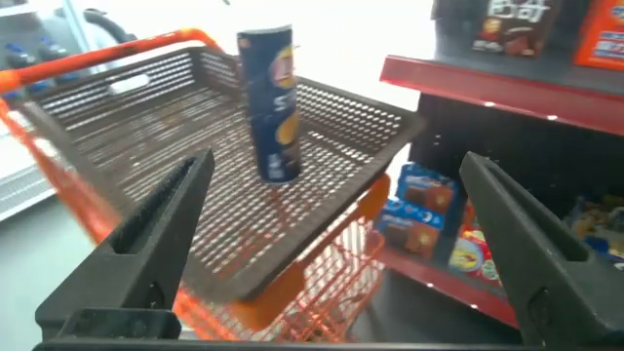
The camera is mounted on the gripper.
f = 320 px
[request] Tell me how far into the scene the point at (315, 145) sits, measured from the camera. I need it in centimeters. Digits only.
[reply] 52.0
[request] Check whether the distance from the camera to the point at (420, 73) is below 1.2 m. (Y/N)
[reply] Y
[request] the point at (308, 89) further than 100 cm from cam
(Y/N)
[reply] N
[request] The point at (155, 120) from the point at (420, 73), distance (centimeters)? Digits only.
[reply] 45.8
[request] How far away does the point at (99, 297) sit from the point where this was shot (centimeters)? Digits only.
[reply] 6.7
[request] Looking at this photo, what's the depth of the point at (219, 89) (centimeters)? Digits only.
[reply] 64.4
